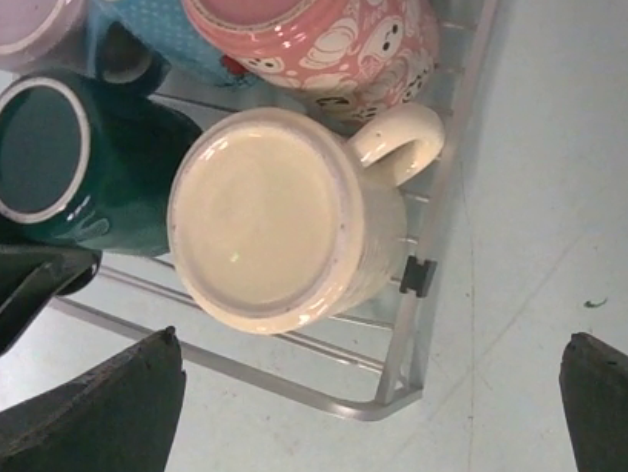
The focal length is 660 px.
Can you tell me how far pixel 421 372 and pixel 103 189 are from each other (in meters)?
0.208

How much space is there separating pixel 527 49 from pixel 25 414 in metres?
0.350

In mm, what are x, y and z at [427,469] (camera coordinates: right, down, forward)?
(69, 142, 391)

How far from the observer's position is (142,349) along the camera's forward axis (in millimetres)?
132

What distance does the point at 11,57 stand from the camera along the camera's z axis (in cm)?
36.9

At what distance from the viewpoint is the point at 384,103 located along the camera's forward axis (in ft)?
1.124

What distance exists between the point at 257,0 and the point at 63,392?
7.86 inches

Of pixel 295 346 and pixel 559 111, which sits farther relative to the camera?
pixel 295 346

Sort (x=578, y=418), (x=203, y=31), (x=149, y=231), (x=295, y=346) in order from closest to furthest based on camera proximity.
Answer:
1. (x=578, y=418)
2. (x=203, y=31)
3. (x=149, y=231)
4. (x=295, y=346)

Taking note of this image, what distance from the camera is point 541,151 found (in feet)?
1.219

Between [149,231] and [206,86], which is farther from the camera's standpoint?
[206,86]

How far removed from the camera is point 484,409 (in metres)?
0.378

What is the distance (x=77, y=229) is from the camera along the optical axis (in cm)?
32.4

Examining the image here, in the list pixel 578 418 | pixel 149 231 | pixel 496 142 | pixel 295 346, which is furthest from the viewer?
pixel 295 346

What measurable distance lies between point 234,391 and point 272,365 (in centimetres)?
3.5

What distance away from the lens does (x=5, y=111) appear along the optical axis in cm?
33.7

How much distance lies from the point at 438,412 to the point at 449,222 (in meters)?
0.115

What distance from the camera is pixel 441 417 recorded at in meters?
0.389

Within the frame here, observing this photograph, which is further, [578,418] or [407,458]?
[407,458]

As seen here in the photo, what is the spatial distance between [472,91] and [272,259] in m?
0.134

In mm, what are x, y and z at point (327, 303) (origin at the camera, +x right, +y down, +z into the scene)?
(7, 30, 288)

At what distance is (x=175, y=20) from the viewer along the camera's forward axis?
33.2cm

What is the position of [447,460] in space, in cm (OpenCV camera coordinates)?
(8.0, 13.5, 38.6)
